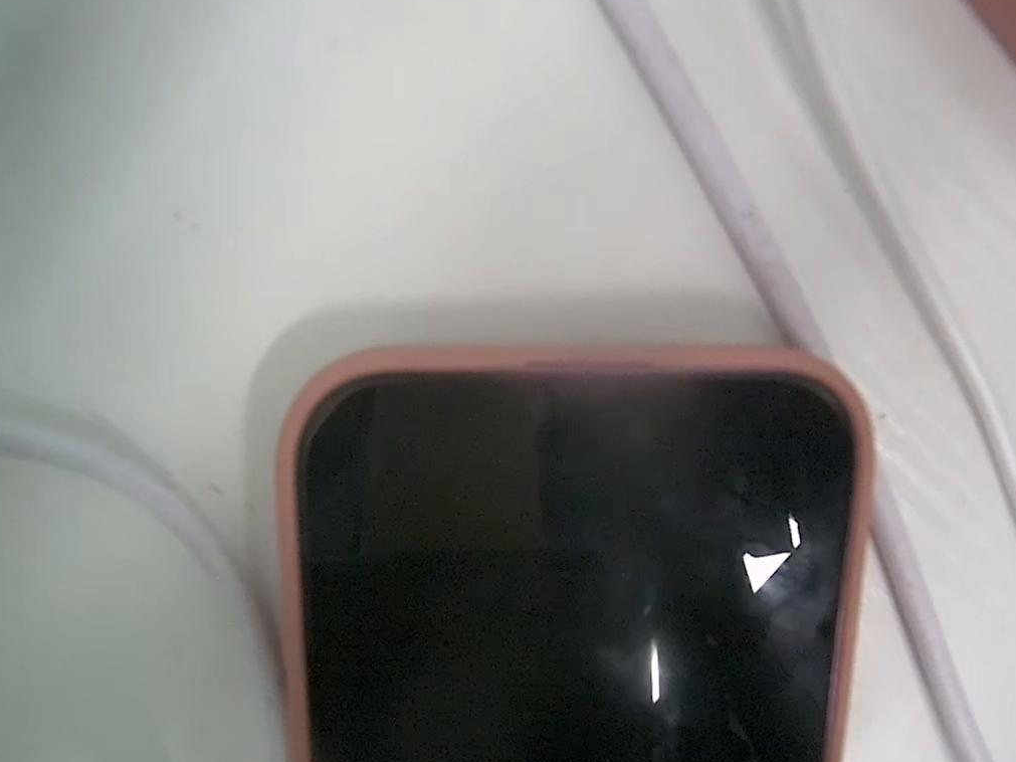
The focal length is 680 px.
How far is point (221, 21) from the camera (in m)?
0.08
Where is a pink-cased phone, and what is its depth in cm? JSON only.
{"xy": [568, 711], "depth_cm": 8.8}
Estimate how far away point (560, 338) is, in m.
0.09
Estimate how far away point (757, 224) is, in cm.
8.7
